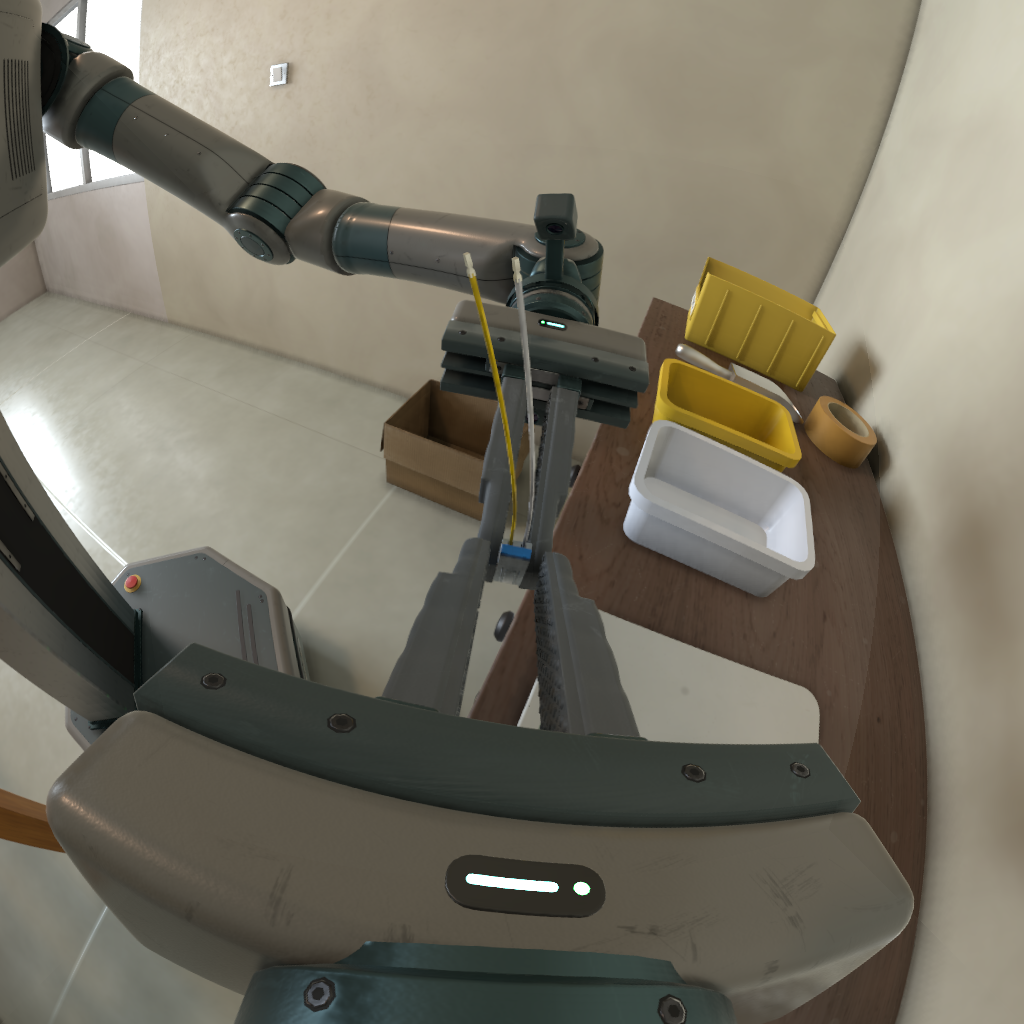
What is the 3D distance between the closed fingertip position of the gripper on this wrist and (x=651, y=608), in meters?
0.184

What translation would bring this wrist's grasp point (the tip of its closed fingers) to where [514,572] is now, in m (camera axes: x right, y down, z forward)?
(0.001, 0.001, 0.003)

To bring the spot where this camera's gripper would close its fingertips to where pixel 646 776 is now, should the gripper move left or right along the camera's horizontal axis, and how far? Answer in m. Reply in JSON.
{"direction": "right", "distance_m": 0.021}

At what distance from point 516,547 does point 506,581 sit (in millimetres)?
27

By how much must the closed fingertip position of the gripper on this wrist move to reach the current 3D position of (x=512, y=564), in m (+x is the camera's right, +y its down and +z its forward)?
(0.000, -0.003, -0.001)

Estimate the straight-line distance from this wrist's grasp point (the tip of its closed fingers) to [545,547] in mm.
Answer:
22

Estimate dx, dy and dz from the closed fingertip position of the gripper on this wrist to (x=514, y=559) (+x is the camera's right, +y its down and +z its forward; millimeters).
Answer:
(1, -6, -6)

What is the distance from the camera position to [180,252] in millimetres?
1645

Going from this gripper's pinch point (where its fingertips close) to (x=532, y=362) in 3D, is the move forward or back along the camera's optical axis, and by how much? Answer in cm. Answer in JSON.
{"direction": "forward", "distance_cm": 6.5}

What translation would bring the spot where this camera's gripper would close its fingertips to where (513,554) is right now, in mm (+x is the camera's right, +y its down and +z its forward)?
(0, -8, -8)

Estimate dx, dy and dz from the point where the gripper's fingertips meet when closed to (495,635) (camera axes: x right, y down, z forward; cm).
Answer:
(-1.7, 9.9, 25.7)

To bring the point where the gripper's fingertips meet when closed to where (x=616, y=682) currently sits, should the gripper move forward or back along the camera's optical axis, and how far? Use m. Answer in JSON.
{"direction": "back", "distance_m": 0.095}

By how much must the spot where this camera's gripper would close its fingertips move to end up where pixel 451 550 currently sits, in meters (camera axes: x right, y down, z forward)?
(-0.175, 0.085, 1.134)

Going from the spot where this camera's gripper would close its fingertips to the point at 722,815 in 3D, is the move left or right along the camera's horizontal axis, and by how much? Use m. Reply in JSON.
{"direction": "right", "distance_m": 0.032}

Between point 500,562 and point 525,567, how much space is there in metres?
0.011

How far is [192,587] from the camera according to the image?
0.832 meters

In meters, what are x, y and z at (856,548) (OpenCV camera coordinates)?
(0.398, 0.042, 0.439)

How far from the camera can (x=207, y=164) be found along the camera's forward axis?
0.321 m

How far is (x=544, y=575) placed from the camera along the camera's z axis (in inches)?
7.25

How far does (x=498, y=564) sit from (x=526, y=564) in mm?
13
